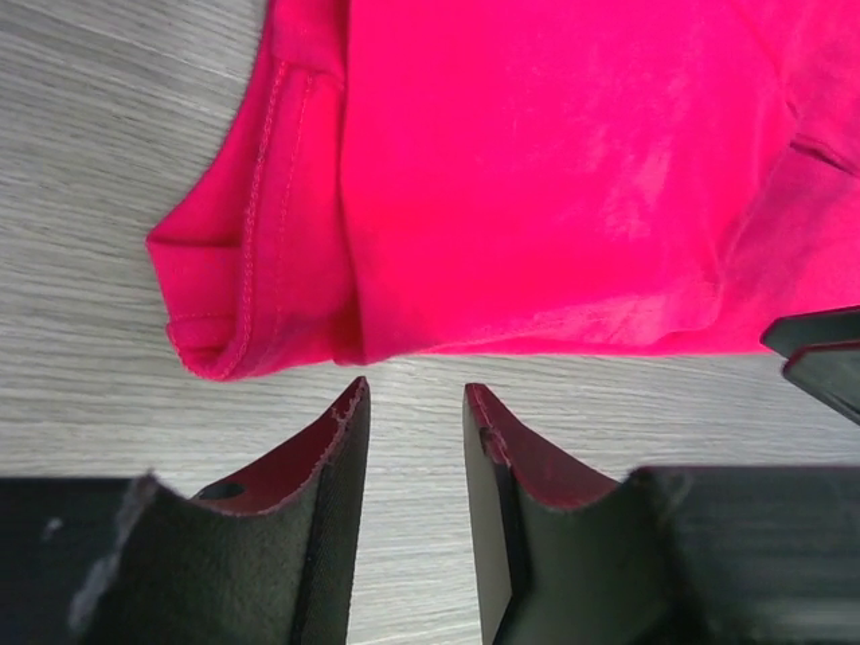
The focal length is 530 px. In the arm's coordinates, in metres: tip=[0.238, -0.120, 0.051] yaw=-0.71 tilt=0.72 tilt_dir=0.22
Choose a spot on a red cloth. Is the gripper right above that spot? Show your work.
Red cloth: at (493, 175)
Going straight down, the gripper lands at: (393, 368)
Offset right in the picture ≈ 0.039 m
Offset up in the picture ≈ 0.057 m
Picture right, in the arm's axes = (cos(yaw), sin(yaw)) = (cos(-0.71), sin(-0.71)) = (0.758, -0.652)
Picture up, in the arm's axes = (-sin(yaw), cos(yaw)) = (0.652, 0.758)
Move = offset right × picture right + offset up × picture up = 0.039 × (0.758, -0.652) + 0.057 × (0.652, 0.758) = (0.067, 0.018) m
Target = tip + move = (0.238, -0.120) + (0.067, 0.018) = (0.305, -0.102) m
Length of the move = √(0.067² + 0.018²) = 0.069 m
Lined up (within 0.02 m)? 0.069 ≥ 0.02, so no
